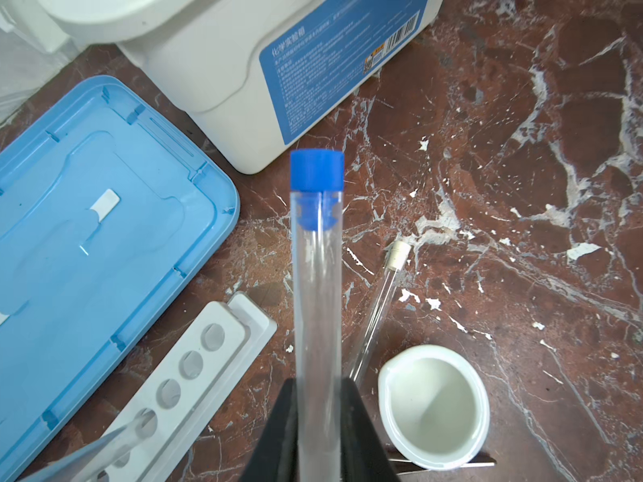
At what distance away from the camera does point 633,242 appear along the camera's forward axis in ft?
0.75

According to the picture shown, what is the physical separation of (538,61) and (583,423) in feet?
1.02

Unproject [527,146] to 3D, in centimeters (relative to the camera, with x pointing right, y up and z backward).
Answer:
(19.6, 8.5, -25.8)

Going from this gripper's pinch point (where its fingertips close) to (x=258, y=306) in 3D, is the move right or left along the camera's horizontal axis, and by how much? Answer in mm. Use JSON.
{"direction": "left", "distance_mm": 55}

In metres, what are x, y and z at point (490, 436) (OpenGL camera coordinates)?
(0.127, -0.137, -0.204)

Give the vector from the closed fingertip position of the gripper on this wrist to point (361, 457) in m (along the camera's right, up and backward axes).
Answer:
(0.010, 0.005, 0.033)

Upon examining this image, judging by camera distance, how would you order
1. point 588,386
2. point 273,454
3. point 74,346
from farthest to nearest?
1. point 74,346
2. point 588,386
3. point 273,454

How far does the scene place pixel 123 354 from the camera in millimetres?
227

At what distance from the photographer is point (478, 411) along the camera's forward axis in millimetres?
178

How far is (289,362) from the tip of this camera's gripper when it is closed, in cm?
14.3

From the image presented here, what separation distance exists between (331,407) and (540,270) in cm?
23.6

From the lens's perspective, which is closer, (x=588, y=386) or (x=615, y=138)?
(x=588, y=386)

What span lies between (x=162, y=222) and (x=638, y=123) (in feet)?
1.51

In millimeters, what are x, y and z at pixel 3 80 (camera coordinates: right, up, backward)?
(-385, 182, -326)

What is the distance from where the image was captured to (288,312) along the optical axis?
0.24 meters

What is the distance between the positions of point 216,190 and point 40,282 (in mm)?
184

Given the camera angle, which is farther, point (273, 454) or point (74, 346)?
point (74, 346)

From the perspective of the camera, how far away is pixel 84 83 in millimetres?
297

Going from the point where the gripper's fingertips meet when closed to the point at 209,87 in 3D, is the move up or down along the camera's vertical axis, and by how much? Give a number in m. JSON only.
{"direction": "up", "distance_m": 0.133}

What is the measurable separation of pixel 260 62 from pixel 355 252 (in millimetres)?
155

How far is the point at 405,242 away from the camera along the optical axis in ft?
0.80

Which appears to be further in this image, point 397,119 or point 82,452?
point 397,119

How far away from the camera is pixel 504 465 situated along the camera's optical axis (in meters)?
0.20

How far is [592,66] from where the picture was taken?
0.27 meters

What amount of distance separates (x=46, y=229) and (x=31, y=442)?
17.6 centimetres

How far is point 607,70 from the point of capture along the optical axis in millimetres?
271

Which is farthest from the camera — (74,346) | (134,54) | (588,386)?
(74,346)
